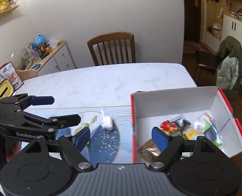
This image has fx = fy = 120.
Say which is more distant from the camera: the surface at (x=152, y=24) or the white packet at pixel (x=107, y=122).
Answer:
surface at (x=152, y=24)
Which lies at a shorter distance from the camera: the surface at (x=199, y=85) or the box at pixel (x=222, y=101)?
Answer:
box at pixel (x=222, y=101)
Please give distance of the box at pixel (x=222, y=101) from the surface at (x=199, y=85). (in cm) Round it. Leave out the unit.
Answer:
146
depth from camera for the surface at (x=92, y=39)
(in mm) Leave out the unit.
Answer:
1076
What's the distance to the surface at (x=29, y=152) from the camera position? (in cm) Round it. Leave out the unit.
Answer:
6
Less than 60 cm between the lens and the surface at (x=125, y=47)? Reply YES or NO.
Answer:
NO
